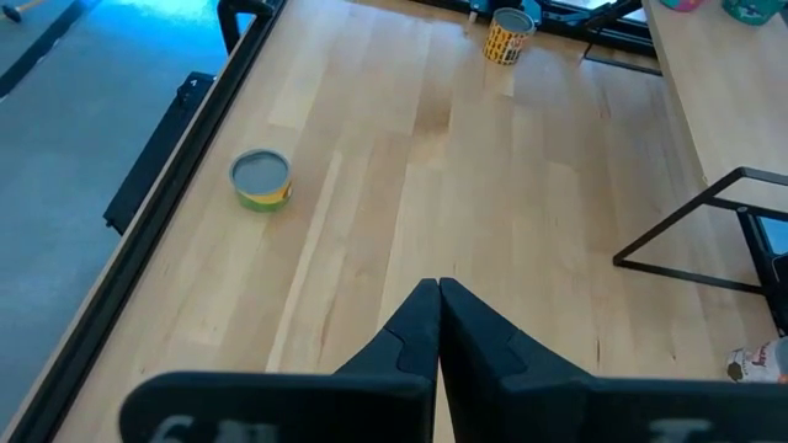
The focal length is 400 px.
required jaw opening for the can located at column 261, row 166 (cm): 6.2
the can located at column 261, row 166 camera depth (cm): 44.7
